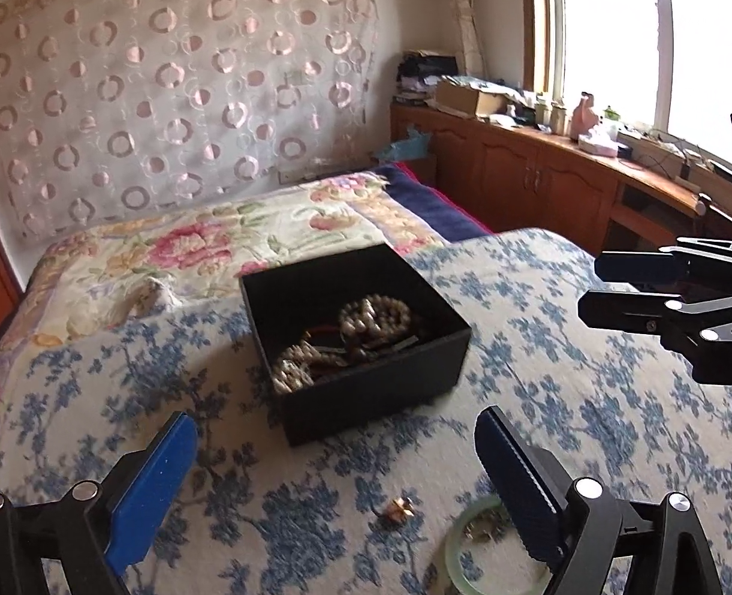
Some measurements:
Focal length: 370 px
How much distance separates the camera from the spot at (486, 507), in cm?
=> 18.5 cm
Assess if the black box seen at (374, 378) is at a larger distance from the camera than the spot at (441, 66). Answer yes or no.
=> no
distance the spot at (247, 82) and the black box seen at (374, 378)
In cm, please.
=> 200.9 cm
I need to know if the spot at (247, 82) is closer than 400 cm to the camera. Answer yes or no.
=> yes
